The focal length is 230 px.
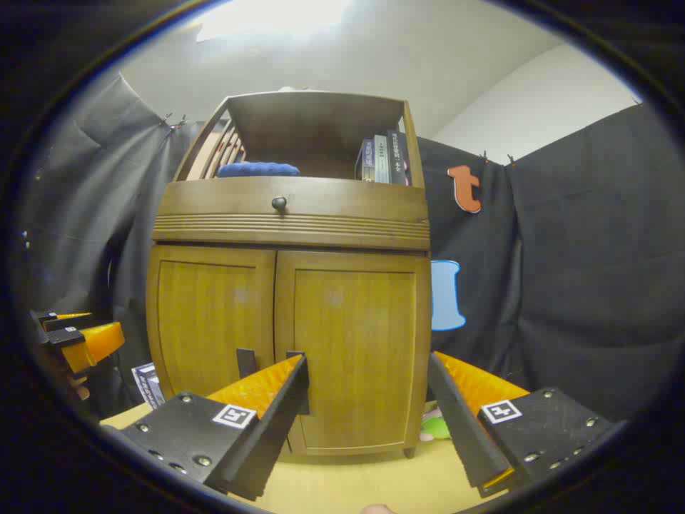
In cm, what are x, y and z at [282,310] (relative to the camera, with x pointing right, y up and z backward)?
(-10.0, -10.0, -36.1)

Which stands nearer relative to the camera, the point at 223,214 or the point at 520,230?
the point at 223,214

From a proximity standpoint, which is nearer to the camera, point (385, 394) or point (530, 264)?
point (385, 394)

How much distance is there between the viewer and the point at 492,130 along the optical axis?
4.078 feet

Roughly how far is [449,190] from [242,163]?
0.863m

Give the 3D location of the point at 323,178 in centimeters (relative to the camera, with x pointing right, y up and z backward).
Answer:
(-3.8, 16.9, -41.5)

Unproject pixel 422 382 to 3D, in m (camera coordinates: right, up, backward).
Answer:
(0.145, -0.268, -0.351)

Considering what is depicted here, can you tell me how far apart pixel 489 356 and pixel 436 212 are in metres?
0.751

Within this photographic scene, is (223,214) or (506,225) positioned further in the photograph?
(506,225)

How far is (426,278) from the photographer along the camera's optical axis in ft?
1.283

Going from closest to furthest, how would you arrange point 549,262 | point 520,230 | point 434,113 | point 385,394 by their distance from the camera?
point 385,394 → point 549,262 → point 520,230 → point 434,113

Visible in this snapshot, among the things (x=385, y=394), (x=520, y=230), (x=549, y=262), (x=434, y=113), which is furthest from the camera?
(x=434, y=113)

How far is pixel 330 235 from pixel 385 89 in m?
2.075

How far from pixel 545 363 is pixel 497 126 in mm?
1817

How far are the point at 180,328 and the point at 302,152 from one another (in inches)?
32.18

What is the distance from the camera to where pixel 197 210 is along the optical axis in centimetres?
36.5

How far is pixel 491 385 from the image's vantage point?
84 millimetres

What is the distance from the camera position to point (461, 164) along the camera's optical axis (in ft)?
3.211

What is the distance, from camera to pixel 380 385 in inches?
13.63

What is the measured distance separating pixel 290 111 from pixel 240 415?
0.861 metres

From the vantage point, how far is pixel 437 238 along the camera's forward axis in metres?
0.855

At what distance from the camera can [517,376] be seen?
688 mm

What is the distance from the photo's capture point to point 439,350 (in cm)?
73.6
